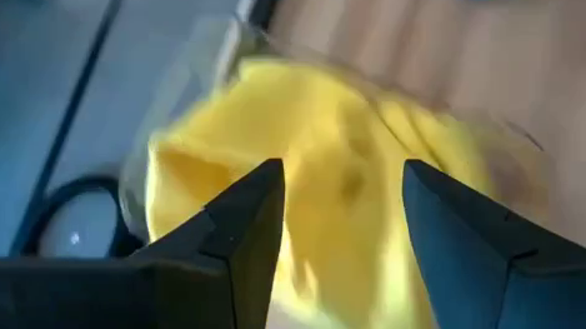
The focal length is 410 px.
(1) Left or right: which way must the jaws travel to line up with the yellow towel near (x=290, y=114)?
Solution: Left.
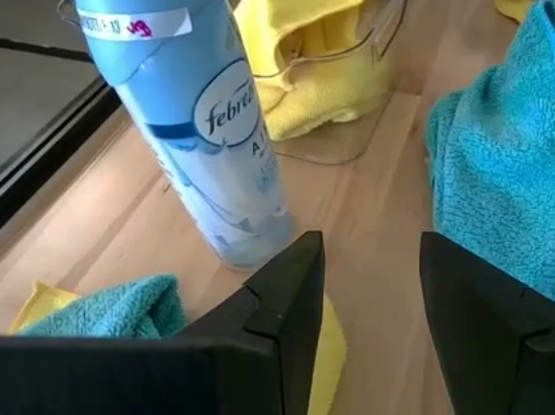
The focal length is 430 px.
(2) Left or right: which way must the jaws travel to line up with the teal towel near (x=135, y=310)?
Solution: Left.
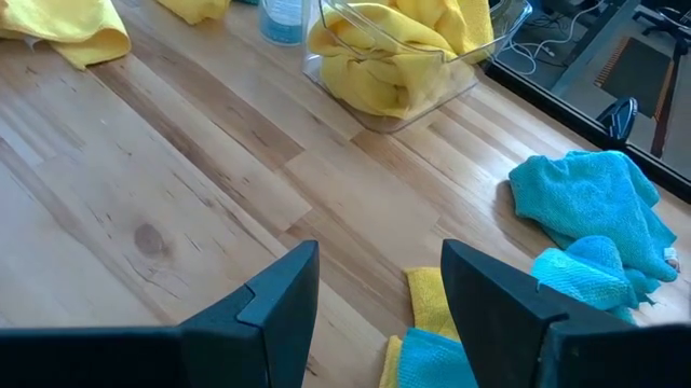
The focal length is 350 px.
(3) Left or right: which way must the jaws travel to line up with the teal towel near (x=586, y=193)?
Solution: Right.
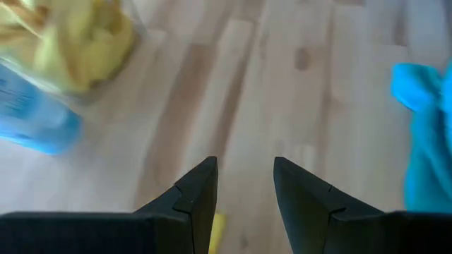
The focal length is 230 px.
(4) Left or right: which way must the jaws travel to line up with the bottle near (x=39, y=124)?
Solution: Left.
